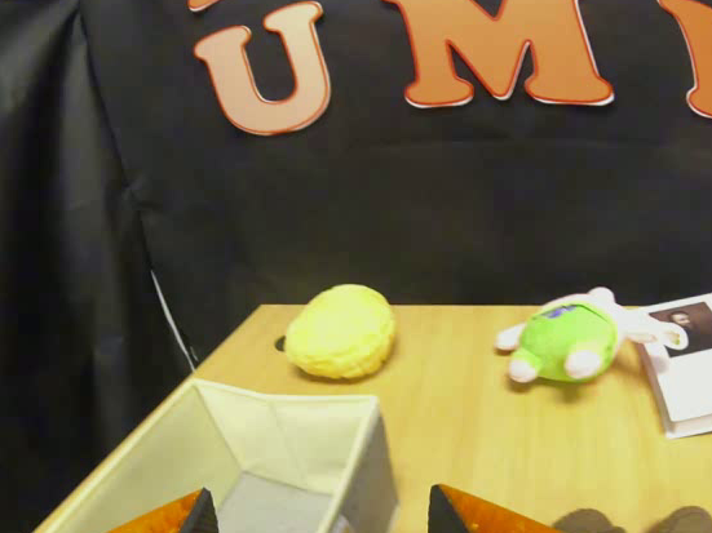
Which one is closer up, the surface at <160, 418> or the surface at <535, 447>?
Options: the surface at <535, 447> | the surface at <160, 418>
the surface at <160, 418>

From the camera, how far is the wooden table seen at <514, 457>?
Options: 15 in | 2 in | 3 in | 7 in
15 in

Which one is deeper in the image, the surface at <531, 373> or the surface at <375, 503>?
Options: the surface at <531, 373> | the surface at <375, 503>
the surface at <531, 373>

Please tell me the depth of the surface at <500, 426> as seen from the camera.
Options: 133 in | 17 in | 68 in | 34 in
17 in

